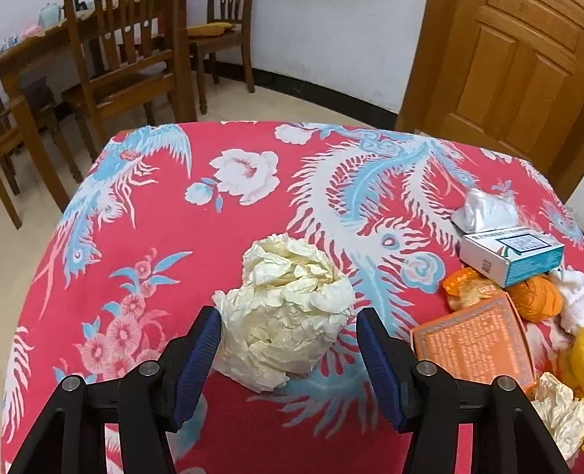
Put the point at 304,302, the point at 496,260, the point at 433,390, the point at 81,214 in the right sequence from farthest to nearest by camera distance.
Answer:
the point at 81,214 > the point at 496,260 > the point at 304,302 > the point at 433,390

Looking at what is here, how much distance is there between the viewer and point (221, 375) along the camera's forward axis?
0.130 m

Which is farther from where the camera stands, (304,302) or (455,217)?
(455,217)

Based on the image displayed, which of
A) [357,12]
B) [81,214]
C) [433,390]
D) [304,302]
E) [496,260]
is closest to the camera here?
[433,390]

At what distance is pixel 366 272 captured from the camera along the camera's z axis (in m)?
0.177

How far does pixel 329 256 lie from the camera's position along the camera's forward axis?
0.184 metres

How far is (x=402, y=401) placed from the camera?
0.065 meters

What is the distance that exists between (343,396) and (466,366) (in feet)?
0.210

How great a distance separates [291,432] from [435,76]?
156.8cm

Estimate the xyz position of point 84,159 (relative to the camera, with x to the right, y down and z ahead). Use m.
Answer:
(-1.114, -0.419, 1.196)

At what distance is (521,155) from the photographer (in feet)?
3.669

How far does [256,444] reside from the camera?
109 mm

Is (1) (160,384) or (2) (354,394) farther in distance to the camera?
(2) (354,394)

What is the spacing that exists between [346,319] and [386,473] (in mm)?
87

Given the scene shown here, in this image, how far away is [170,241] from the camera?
0.182 metres

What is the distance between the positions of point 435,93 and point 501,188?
1349 mm

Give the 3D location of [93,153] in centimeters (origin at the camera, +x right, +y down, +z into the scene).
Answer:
(-95.5, -40.5, 109.2)

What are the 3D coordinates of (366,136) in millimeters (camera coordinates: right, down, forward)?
(82, -110, 290)

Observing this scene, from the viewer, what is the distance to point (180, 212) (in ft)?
0.656

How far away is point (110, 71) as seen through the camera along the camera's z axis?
2.158 feet

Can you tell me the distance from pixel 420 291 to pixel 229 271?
0.123m

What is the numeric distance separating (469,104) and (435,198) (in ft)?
4.626

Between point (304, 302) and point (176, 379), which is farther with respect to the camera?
point (304, 302)
